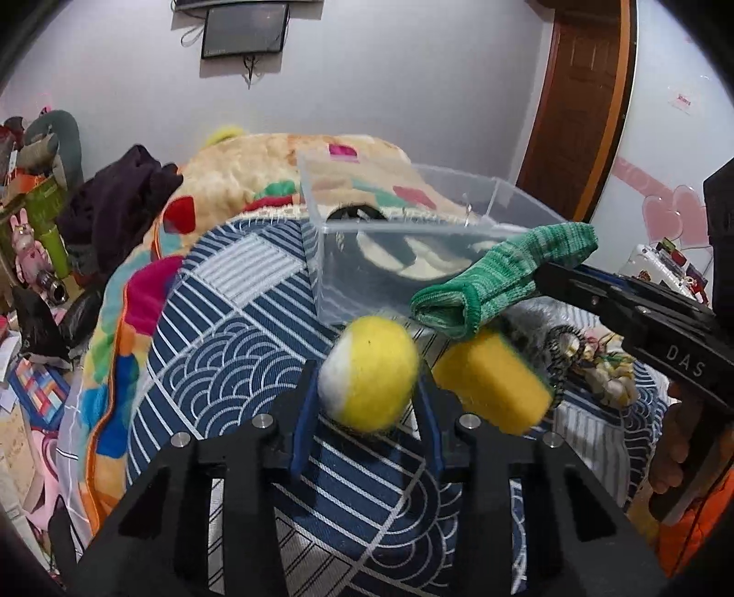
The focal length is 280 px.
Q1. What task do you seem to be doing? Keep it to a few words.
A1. picking up a small fuzzy ball

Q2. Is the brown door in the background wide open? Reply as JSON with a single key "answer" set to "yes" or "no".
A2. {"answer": "no"}

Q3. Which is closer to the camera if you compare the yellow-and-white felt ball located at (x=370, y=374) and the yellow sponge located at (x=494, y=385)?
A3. yellow-and-white felt ball

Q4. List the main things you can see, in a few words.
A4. ball, sponge, green cloth, clear plastic box, patterned cloth, blanket, door, wall-mounted screen

